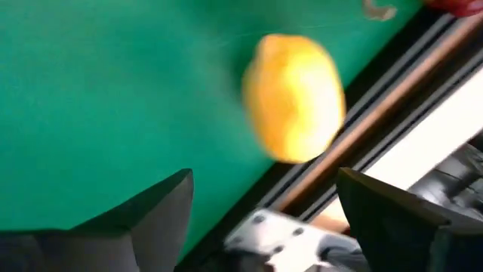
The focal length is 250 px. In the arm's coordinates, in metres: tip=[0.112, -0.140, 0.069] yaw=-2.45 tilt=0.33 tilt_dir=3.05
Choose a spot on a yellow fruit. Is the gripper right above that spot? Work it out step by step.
Yellow fruit: pixel (293, 98)
Going straight down, the gripper lands at: (234, 102)
Gap right in the picture ≈ 0.025 m
Gap up in the picture ≈ 0.019 m
Picture right, in the arm's axes = (cos(yaw), sin(yaw)) = (cos(-2.45), sin(-2.45)) = (-0.770, -0.638)
Picture up, in the arm's axes = (-sin(yaw), cos(yaw)) = (0.638, -0.770)
Move = gap right * picture right + gap up * picture up = 0.025 * (-0.770, -0.638) + 0.019 * (0.638, -0.770) = (-0.007, -0.031) m
Target = tip + move = (0.112, -0.140) + (-0.007, -0.031) = (0.105, -0.171) m
Length of the move = sqrt((-0.007)^2 + (-0.031)^2) = 0.032 m
Lined up (within 0.02 m)? 0.032 >= 0.02, so no
